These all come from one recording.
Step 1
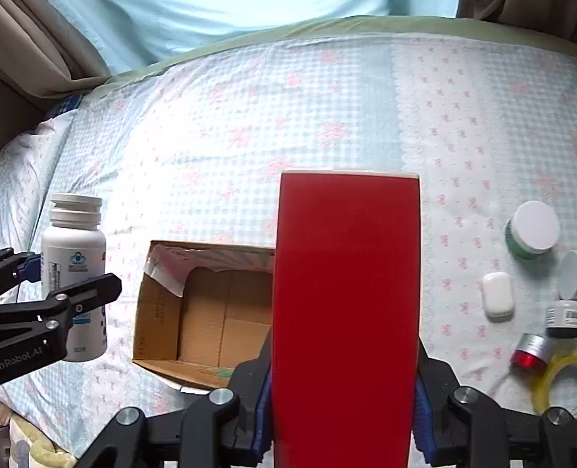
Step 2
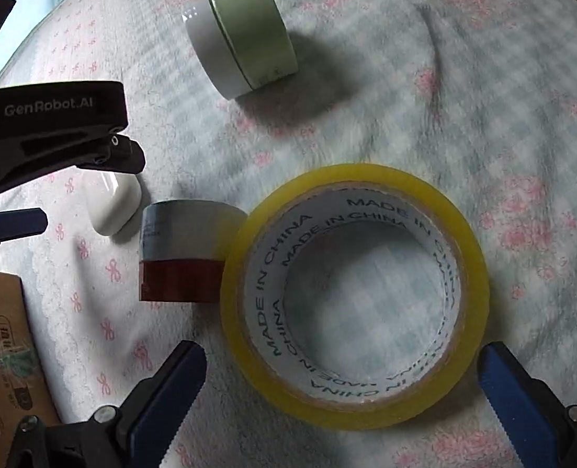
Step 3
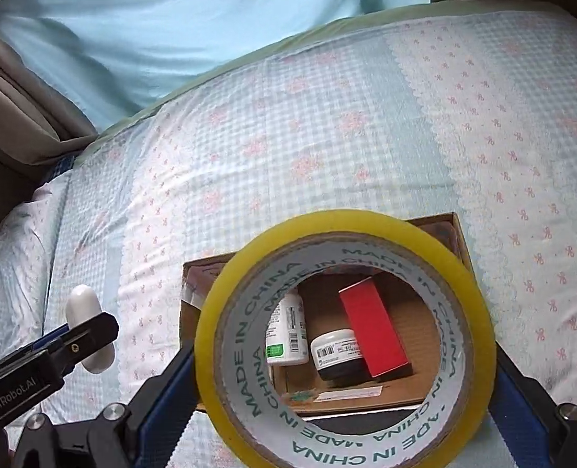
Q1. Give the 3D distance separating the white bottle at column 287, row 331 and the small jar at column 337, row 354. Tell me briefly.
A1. Estimated: 6.5 cm.

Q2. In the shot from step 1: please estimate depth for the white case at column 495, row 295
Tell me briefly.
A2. The camera is 33.9 cm from the white case at column 495, row 295.

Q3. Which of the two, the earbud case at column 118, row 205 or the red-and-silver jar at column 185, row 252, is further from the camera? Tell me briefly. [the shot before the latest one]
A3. The earbud case, I'd say.

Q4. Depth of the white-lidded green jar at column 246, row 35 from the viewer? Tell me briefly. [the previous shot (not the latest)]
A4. Looks like 12.7 cm.

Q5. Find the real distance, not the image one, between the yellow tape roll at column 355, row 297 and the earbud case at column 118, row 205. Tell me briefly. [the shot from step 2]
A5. Somewhere around 14.7 cm.

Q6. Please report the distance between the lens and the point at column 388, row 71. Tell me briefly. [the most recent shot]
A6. I'd say 49.8 cm.

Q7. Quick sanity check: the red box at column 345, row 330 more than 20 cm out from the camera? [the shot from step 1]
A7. no

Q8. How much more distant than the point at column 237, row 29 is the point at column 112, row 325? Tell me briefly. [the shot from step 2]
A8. It's 5.4 cm farther away.

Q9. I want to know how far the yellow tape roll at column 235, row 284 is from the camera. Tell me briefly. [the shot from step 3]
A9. Looks like 9.9 cm.

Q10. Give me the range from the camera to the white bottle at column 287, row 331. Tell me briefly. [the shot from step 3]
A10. Depth: 34.8 cm.

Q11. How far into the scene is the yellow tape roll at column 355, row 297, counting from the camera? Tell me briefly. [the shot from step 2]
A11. 13.8 cm.

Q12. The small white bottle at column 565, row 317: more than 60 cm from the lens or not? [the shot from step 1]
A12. no

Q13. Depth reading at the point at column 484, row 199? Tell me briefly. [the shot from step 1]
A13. Its depth is about 39.6 cm.

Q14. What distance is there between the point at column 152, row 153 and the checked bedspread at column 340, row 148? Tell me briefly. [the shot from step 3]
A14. They're about 45.2 cm apart.

